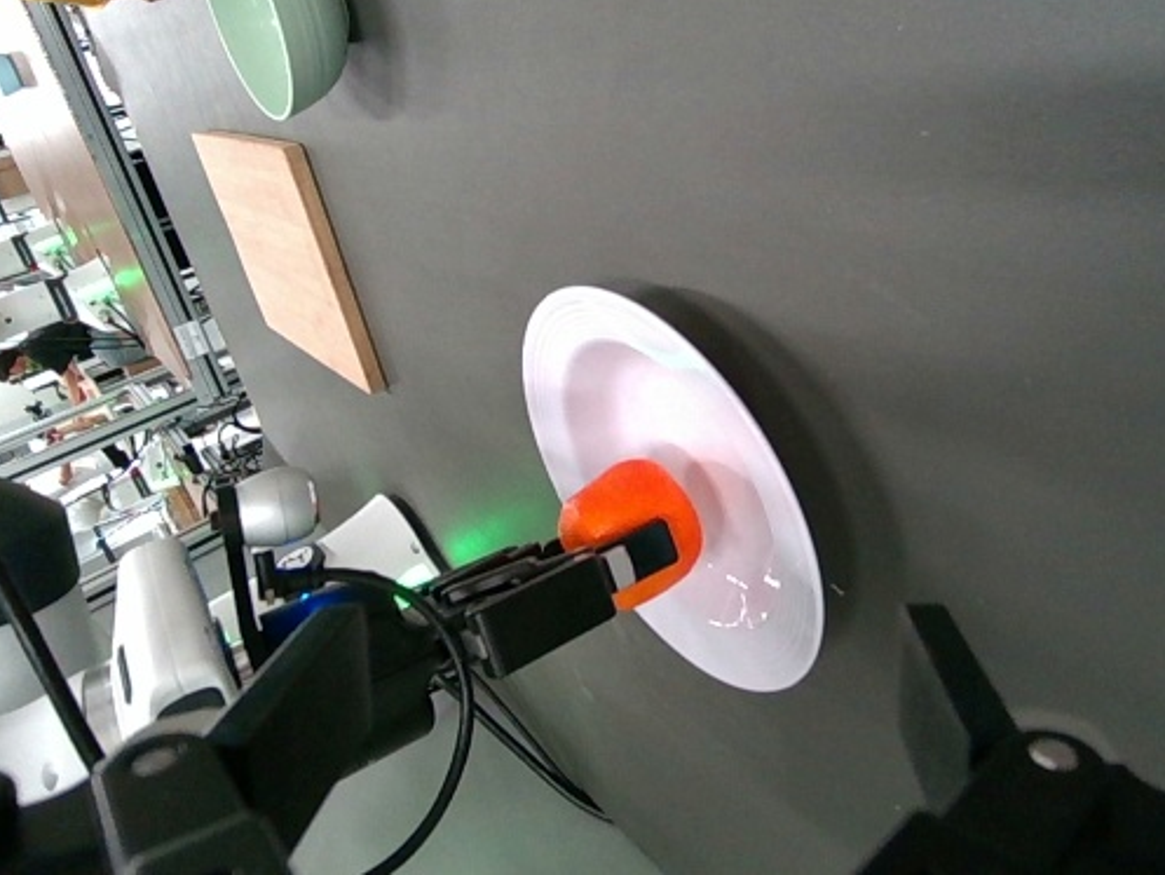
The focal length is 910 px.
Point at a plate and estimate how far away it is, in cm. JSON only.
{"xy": [617, 388], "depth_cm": 47.6}
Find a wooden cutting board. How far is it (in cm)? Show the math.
Location: (263, 184)
Endpoints: (246, 136), (331, 370)
Apparent size = √((331 - 246)² + (370 - 136)²) = 249 px
Actual size ≈ 24.3 cm
Distance from the camera = focal length × actual size / apparent size = 910 × 24.3 / 249 = 88.8 cm
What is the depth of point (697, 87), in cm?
36.0
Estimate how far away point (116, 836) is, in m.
0.09
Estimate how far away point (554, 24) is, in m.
0.42
